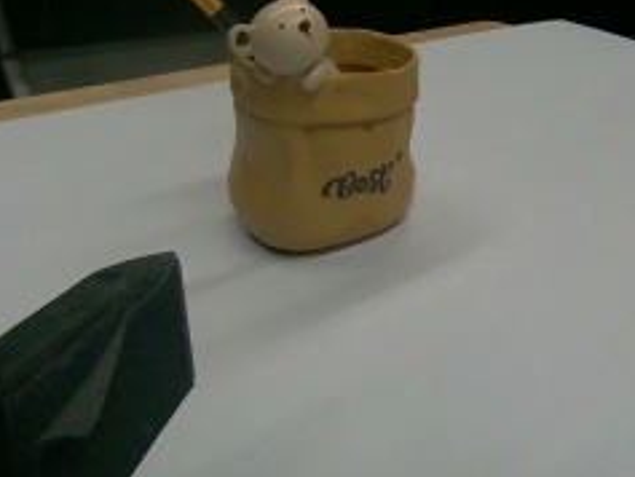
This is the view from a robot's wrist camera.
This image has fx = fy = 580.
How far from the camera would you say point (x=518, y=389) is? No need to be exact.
19 centimetres

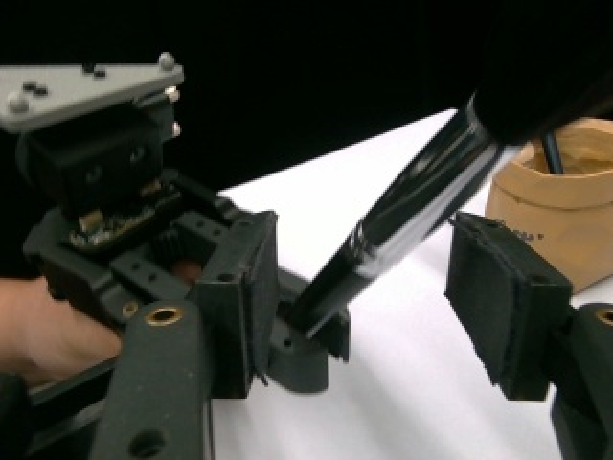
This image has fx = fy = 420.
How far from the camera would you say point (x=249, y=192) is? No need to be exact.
48 centimetres

